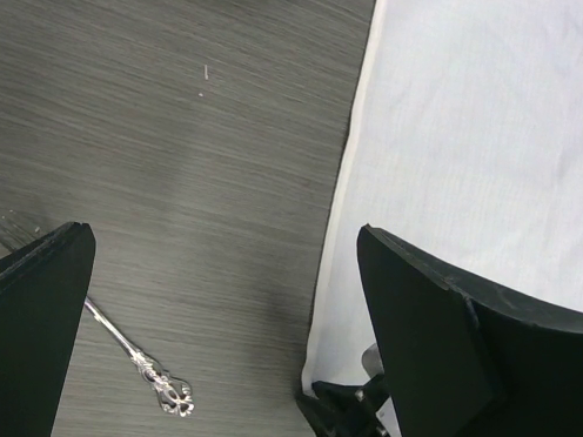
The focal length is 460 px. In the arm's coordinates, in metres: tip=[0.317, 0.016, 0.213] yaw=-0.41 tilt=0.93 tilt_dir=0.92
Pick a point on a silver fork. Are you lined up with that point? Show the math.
Silver fork: pixel (15, 232)
Where the gripper would land, going straight down: (143, 204)
Error right in the image: about -0.085 m
Error up in the image: about -0.017 m
Image right, in the arm's axes = (cos(yaw), sin(yaw)) = (cos(-0.41), sin(-0.41)) = (0.917, -0.399)
Image up, in the arm's axes = (-sin(yaw), cos(yaw)) = (0.399, 0.917)
Move = error right * image right + error up * image up = -0.085 * (0.917, -0.399) + (-0.017) * (0.399, 0.917) = (-0.085, 0.018) m
Goal = tip + move = (0.317, 0.016) + (-0.085, 0.018) = (0.232, 0.034) m
Distance to move = sqrt((-0.085)^2 + 0.018^2) = 0.087 m
Lined up (within 0.02 m)? 0.087 >= 0.02, so no
